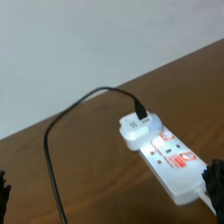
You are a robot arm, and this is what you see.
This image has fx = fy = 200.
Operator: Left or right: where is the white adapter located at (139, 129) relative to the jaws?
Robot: right
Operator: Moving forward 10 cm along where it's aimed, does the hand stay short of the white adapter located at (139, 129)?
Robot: Yes
